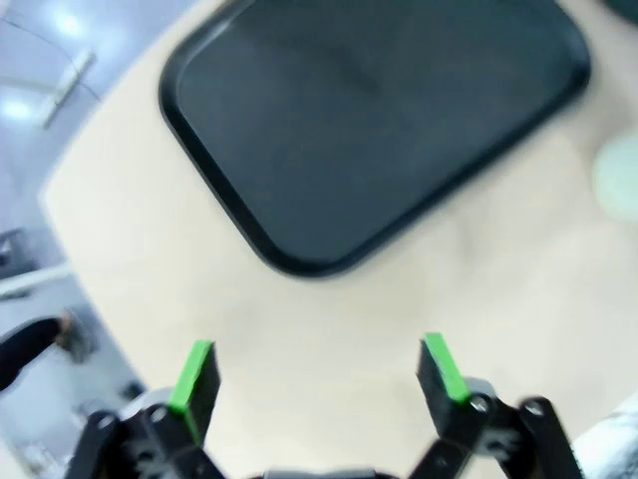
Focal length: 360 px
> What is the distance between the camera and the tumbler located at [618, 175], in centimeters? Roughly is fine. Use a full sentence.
From the lens, the tumbler located at [618, 175] is about 23 centimeters away.
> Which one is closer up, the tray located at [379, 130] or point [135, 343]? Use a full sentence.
Out of the tray located at [379, 130] and point [135, 343], closest to the camera is the tray located at [379, 130].
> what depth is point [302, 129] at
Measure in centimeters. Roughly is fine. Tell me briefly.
The camera is separated from point [302, 129] by 28 centimeters.
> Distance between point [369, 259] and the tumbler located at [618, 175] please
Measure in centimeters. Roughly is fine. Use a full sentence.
The tumbler located at [618, 175] lies at a distance from point [369, 259] of about 24 centimeters.
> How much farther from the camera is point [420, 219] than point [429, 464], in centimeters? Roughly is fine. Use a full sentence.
The additional distance from the camera to point [420, 219], beyond point [429, 464], is 19 centimeters.
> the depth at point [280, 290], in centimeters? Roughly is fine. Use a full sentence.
Judging by eye, point [280, 290] is 31 centimeters from the camera.
